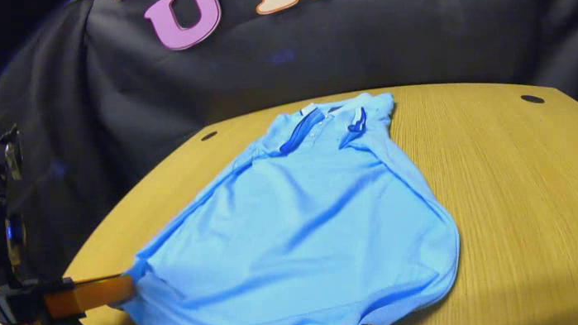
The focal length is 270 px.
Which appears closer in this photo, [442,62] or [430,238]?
[430,238]

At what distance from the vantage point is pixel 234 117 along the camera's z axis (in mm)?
835

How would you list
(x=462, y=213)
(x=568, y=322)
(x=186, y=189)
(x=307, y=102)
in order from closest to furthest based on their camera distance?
1. (x=568, y=322)
2. (x=462, y=213)
3. (x=186, y=189)
4. (x=307, y=102)

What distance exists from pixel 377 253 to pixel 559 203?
205 millimetres

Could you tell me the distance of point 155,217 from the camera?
43.9cm

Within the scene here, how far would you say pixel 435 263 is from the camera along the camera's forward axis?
16.8 cm

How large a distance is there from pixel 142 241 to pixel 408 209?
412 mm

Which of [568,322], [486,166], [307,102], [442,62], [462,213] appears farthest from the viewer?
[307,102]

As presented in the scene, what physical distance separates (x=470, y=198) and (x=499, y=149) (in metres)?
0.127

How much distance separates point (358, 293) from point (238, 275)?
0.122 meters

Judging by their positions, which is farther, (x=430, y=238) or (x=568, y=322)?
(x=430, y=238)

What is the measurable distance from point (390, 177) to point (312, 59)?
50.4 centimetres

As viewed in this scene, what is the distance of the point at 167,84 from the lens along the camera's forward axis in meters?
0.795

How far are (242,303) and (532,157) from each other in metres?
0.388

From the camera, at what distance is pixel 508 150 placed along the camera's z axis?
26.1 centimetres

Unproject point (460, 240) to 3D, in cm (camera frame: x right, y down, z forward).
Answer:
(14.4, 7.0, 17.9)

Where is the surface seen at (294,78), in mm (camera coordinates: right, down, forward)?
(4, -268, 707)

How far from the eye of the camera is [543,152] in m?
0.231

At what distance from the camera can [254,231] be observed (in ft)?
0.952

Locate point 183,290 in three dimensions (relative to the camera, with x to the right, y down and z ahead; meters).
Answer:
(-0.126, 0.146, 0.243)

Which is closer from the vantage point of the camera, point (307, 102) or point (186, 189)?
point (186, 189)

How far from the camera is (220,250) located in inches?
11.10

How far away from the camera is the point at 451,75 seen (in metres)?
0.561
